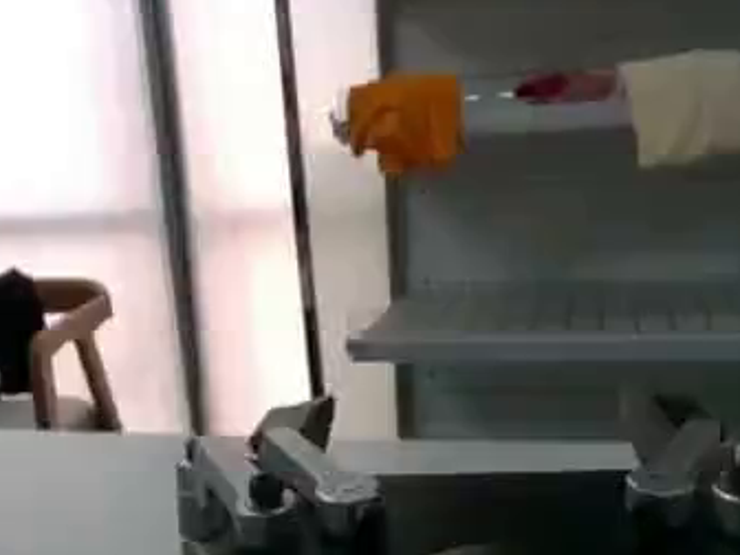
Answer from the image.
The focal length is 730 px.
**Question:** Between the spot at column 5, row 212 and the spot at column 516, row 238, which is at greater depth?
**Answer:** spot at column 5, row 212

**Question:** How far is the spot at column 329, row 190 from me, looking through this camera (feet)? Just the number.
**Answer:** 6.1

**Question:** So how far away from us is the spot at column 719, row 20 in this picture (feet)? Just the number.
**Answer:** 4.3

**Question:** Could you tell me how far apart the spot at column 553, row 415 and the spot at column 630, row 164 really are (feet)? Just the number.
**Answer:** 1.8

**Question:** How far is it from the spot at column 719, row 20 over to the spot at column 496, row 249 (feet)? Just the number.
**Answer:** 2.1

